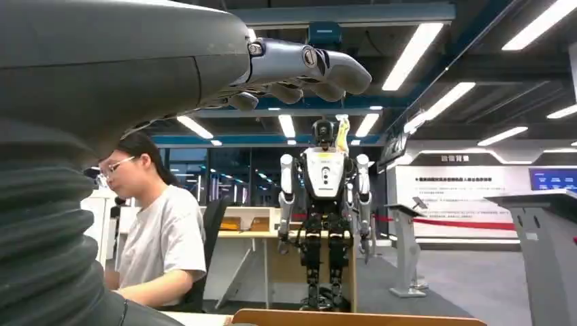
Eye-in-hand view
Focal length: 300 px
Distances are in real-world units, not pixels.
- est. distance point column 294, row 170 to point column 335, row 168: 0.29 m.
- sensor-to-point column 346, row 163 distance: 2.00 m.
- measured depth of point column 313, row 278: 1.92 m.
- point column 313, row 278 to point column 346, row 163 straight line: 0.79 m.
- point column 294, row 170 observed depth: 2.04 m.
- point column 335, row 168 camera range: 1.92 m.
